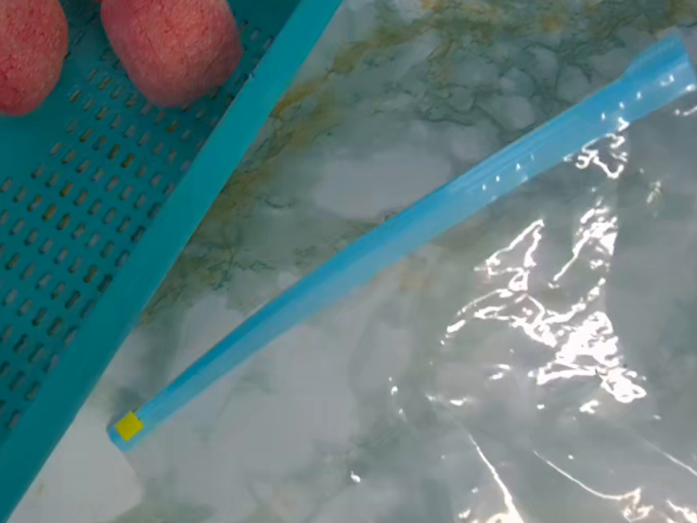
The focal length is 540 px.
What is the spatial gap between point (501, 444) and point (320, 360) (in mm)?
107

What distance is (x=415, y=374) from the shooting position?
299 millimetres

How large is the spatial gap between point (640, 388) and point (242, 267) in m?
0.236

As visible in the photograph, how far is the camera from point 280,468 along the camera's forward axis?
0.268 meters

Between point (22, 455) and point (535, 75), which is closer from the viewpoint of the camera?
point (22, 455)

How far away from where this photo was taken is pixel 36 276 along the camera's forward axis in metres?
0.270

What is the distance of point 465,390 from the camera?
0.992 ft

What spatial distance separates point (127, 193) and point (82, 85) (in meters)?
0.068

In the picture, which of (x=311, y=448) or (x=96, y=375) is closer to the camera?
(x=96, y=375)

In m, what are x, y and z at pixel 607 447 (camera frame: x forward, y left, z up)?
(0.309, -0.142, -0.098)

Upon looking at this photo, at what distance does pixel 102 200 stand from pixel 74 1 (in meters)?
0.124

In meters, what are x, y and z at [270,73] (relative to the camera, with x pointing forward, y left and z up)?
(0.217, 0.032, 0.068)

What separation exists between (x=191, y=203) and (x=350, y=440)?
149 mm

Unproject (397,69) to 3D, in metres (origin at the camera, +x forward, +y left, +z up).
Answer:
(0.357, -0.028, 0.111)

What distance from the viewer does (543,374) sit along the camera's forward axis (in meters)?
0.315

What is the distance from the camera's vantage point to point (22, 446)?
158mm

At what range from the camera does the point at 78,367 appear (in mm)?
173

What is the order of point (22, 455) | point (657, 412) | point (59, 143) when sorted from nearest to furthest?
1. point (22, 455)
2. point (59, 143)
3. point (657, 412)

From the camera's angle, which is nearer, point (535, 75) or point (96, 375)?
point (96, 375)

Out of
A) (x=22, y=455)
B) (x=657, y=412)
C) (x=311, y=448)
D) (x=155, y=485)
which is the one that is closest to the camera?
(x=22, y=455)

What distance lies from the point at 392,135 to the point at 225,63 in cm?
11.0

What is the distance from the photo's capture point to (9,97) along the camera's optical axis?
267 mm

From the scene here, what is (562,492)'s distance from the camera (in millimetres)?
296
